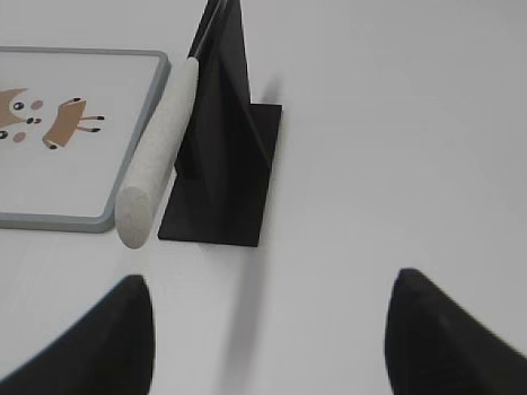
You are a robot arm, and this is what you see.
How far is the stand seen at (x=226, y=142) from where the picture was taken?
Options: 41cm | 22cm

41cm

How far apart sideways are the gripper tips and the stand seen at (x=226, y=142), and in what direction?
Options: 3cm to the left | 3cm to the right

3cm to the left

